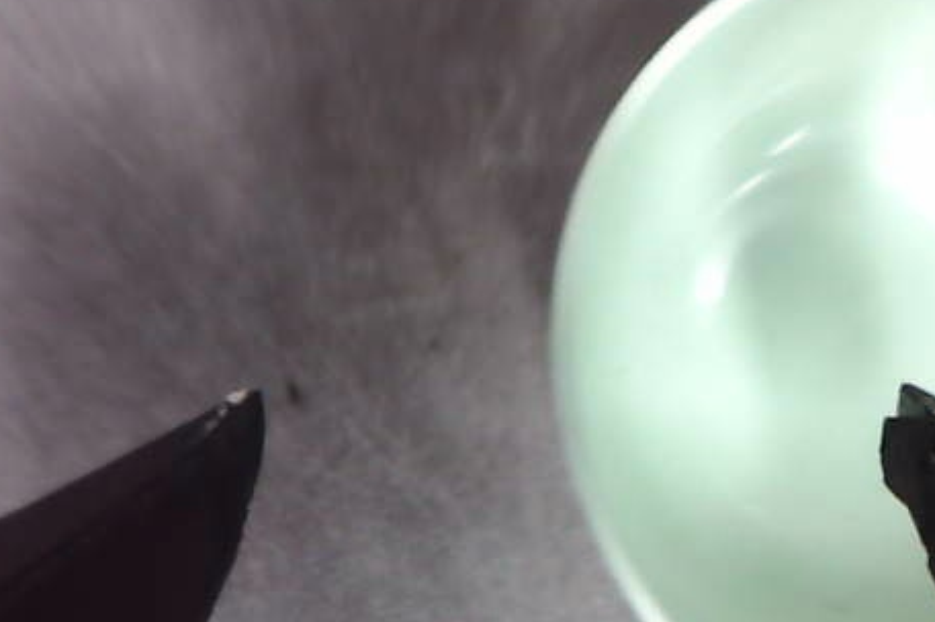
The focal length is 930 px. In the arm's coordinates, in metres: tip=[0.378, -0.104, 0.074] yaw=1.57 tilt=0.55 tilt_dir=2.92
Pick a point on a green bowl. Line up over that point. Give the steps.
Green bowl: pixel (921, 158)
Going straight down, the gripper lands at: (569, 418)
Offset right in the picture ≈ 0.081 m
Offset up in the picture ≈ 0.053 m
Picture right, in the arm's axes = (cos(yaw), sin(yaw)) = (cos(1.57), sin(1.57)) = (0.001, 1.000)
Picture up, in the arm's axes = (-sin(yaw), cos(yaw)) = (-1.000, 0.001)
Move = offset right · picture right + offset up · picture up = 0.081 · (0.001, 1.000) + 0.053 · (-1.000, 0.001) = (-0.053, 0.081) m
New position = tip + move = (0.378, -0.104) + (-0.053, 0.081) = (0.325, -0.023) m
Length of the move = √((-0.053)² + 0.081²) = 0.097 m
Lined up already (within 0.02 m)? 0.097 ≥ 0.02, so no
